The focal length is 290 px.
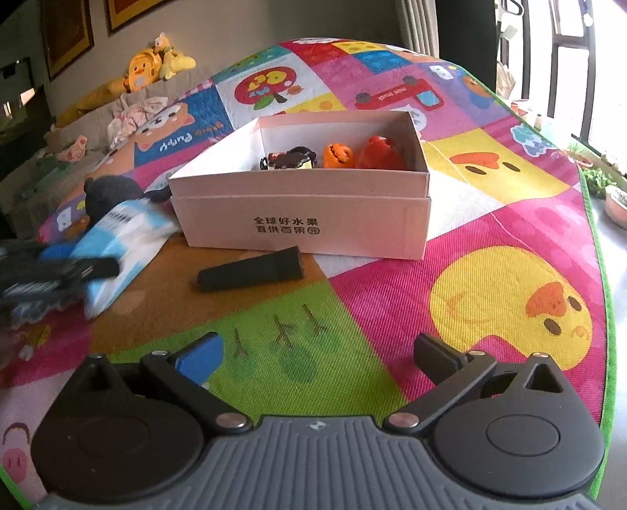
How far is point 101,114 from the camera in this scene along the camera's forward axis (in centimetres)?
126.5

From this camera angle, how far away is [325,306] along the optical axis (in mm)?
183

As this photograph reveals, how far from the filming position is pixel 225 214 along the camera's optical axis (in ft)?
0.704

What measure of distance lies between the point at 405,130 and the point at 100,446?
0.355 meters

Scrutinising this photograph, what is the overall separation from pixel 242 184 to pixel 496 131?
0.458 m

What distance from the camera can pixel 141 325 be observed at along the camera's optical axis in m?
0.185

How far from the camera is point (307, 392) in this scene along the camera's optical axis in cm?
13.9

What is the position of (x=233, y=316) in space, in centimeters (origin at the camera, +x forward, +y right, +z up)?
(18.5, -5.4, -3.3)

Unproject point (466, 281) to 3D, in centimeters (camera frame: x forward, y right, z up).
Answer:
(18.4, 10.4, -1.1)

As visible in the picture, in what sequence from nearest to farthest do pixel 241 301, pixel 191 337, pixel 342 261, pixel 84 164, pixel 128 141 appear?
pixel 191 337 → pixel 241 301 → pixel 342 261 → pixel 128 141 → pixel 84 164

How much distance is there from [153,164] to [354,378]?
18.89 inches

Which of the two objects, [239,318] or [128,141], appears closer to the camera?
[239,318]

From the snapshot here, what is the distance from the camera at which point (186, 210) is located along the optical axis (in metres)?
0.221

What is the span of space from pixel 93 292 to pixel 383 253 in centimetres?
22.2

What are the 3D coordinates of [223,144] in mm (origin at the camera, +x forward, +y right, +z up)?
(279, -96, 127)

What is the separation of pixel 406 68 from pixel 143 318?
600 millimetres

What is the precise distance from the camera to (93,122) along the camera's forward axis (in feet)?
4.246

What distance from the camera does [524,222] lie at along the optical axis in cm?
21.9

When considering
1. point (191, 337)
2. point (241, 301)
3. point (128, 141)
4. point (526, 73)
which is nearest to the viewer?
point (191, 337)

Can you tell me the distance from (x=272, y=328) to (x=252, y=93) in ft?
1.683

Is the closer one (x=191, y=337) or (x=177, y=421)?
(x=177, y=421)

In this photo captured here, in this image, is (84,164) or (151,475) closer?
(151,475)

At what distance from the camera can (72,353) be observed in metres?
0.166
